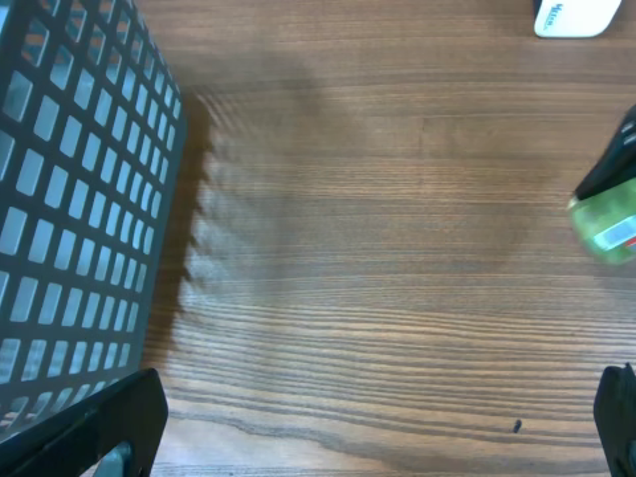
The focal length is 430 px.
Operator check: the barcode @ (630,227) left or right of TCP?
right
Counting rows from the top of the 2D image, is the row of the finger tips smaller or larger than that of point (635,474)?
smaller
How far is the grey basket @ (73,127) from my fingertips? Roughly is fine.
~30 centimetres
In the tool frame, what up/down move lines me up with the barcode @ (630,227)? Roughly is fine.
6 centimetres down
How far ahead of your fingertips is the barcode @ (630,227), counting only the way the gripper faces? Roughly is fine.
~21 centimetres
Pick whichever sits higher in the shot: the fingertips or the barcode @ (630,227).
the barcode @ (630,227)
